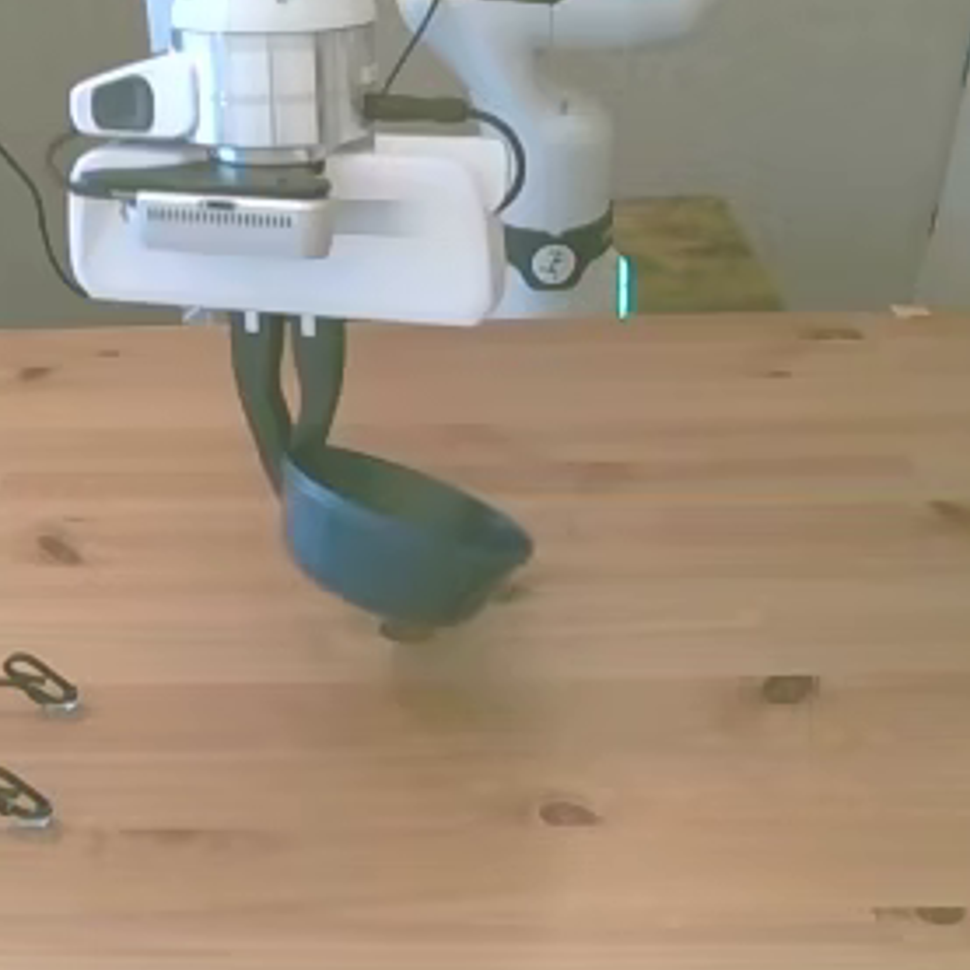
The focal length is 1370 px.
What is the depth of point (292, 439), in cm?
66.5
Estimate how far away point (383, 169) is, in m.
0.578
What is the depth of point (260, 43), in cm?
54.4
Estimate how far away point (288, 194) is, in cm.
58.3
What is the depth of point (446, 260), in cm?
58.7
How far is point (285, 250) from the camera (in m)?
0.606
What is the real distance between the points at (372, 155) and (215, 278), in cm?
9.3
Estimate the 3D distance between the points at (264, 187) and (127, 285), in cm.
9.2
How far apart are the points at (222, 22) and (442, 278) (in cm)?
14.1
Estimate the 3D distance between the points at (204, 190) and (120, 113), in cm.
4.9
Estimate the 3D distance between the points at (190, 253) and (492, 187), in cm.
14.0
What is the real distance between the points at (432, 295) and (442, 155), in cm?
6.0
